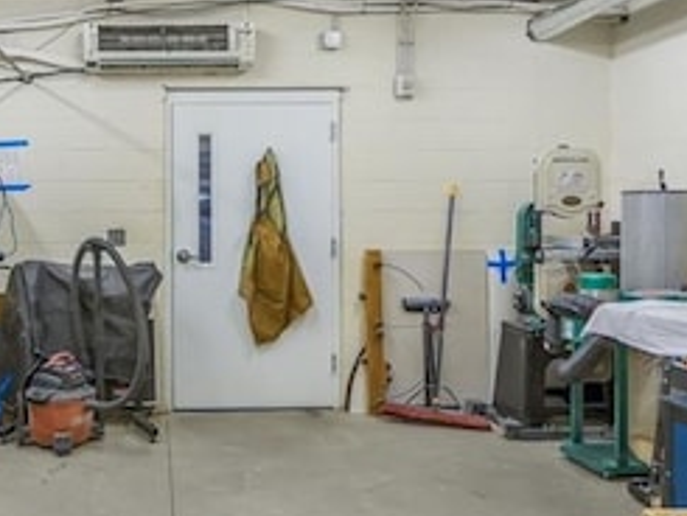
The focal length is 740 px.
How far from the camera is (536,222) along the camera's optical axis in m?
5.06

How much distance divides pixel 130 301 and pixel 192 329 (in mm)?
683

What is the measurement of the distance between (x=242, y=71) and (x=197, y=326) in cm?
181

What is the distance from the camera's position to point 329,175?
5332 millimetres

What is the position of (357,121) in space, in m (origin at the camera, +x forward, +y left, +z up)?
(5.36, -0.05, 0.97)

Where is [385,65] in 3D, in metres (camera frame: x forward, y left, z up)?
(5.38, -0.25, 1.36)

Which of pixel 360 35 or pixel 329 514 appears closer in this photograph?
pixel 329 514

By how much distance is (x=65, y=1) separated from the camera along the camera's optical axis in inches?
188

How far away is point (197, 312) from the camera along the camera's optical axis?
16.8ft

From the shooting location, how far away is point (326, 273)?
17.7ft

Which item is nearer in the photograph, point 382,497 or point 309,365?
point 382,497

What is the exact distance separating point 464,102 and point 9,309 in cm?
343

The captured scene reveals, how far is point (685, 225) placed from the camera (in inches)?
175

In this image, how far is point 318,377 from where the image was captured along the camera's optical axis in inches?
212

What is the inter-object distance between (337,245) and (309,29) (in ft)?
5.03

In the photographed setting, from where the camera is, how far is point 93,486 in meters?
3.66

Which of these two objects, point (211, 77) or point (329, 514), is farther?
point (211, 77)

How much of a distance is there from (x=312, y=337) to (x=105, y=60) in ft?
7.90

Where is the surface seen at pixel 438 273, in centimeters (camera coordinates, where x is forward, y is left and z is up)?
(556, -60, -9)

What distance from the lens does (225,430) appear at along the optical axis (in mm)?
4790

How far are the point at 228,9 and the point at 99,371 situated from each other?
2.62 m
